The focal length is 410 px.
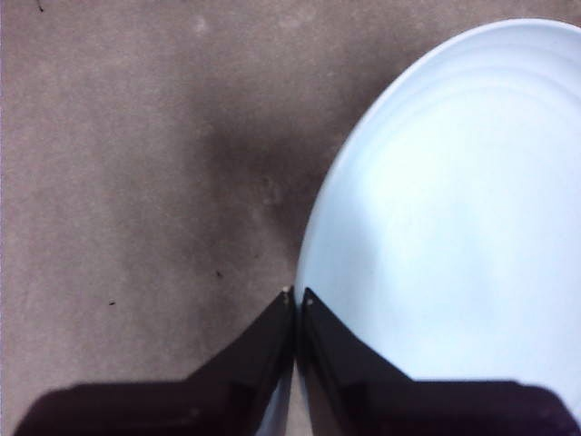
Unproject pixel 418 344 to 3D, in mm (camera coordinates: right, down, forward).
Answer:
(50, 52, 172)

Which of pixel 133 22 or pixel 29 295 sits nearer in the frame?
pixel 29 295

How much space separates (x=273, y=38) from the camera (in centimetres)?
33.1

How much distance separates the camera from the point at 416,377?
0.17 metres

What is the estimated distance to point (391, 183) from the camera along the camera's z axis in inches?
6.33

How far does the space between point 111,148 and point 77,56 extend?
0.08m

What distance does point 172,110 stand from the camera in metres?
0.32

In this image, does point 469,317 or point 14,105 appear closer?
point 469,317

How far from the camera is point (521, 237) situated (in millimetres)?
186

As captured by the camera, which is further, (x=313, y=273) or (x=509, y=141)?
(x=509, y=141)

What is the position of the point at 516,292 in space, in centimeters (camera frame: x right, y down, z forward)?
(9.9, 3.3, 18.6)

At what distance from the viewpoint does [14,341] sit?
10.85 inches

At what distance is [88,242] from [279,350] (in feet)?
0.80

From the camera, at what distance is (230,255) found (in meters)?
0.29

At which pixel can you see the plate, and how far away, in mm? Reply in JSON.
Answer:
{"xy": [454, 228], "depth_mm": 175}

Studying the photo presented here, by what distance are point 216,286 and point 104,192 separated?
0.11 m

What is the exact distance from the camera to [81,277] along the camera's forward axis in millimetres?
286

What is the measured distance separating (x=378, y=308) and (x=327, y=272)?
0.03 m
